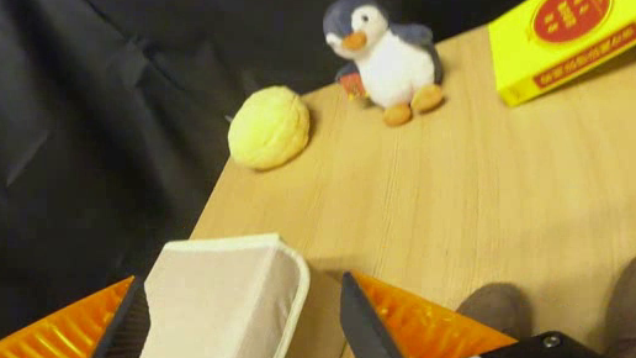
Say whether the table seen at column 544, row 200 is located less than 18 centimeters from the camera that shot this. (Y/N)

N

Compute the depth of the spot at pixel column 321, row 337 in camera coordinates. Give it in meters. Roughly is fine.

Along the camera's viewing axis, the spot at pixel column 321, row 337 is 0.38 meters out.

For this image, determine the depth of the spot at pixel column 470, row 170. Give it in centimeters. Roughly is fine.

The spot at pixel column 470, row 170 lies at roughly 50 centimeters from the camera.

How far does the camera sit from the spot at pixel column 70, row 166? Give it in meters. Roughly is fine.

The z-distance from the camera to the spot at pixel column 70, row 166 is 0.88 meters.

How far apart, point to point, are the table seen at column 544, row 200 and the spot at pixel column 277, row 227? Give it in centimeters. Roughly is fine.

distance from the table seen at column 544, row 200 to the spot at pixel column 277, row 227 is roughly 39 centimeters

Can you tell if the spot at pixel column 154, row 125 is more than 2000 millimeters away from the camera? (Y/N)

N

